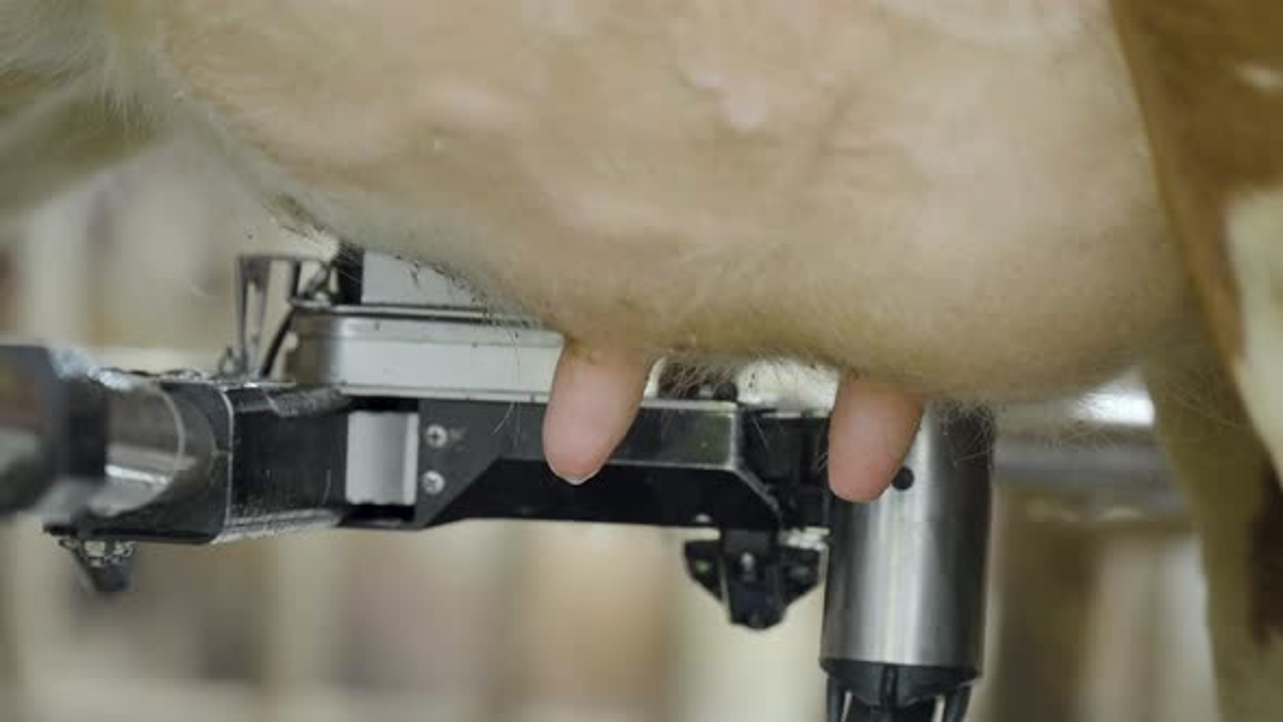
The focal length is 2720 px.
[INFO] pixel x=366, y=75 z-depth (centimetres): 72
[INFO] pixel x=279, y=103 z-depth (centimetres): 74
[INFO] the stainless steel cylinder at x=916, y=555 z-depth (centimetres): 88
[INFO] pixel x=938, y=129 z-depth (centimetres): 71
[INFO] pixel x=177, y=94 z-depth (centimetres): 76
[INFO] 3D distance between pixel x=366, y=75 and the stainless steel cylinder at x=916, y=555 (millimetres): 264
